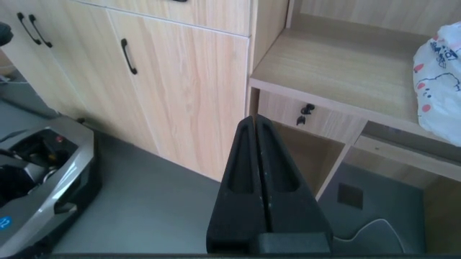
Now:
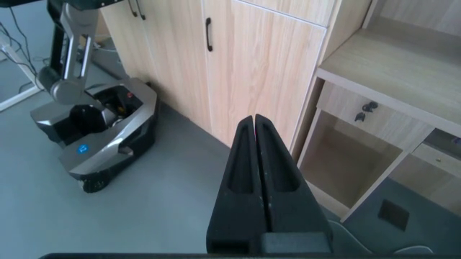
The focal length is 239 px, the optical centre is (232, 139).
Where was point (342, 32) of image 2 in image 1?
[267, 37]
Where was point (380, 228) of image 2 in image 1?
[341, 213]
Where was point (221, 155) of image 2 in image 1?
[175, 177]
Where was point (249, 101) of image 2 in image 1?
[189, 119]
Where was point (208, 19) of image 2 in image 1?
[123, 40]
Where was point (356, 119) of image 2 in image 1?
[298, 123]
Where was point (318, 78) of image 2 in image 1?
[253, 88]
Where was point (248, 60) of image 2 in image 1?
[177, 78]
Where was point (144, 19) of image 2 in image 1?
[50, 46]
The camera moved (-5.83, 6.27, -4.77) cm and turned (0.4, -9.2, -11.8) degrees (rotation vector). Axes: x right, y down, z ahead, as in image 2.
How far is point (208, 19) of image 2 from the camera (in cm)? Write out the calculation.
Match in image 1: (123, 40)
Lens distortion: small
Without the rotation = (123, 40) rotated by (-0.4, 9.2, 11.8) degrees = (187, 32)
Shift in x = 187 - 208 = -21 px
Pixels from centre = 187 - 232 = -45 px
Depth = (focal length * move right - pixels from centre * move ahead) / shift = (239 * (-5.83) - (-45) * (-4.77)) / (-21) = (-1393.37 - 214.65) / (-21) = -1608.02 / (-21) = 76.6 cm
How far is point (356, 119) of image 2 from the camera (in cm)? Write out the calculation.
Match in image 1: (298, 123)
Lens distortion: small
Without the rotation = (298, 123) rotated by (-0.4, 9.2, 11.8) degrees = (343, 143)
Shift in y = 143 - 119 = 24 px
Pixels from centre = 143 - 139 = 4 px
Depth = (focal length * move down - pixels from centre * move ahead) / shift = (239 * 6.27 - 4 * (-4.77)) / 24 = (1498.53 - (-19.08)) / 24 = 1517.61 / 24 = 63.2 cm
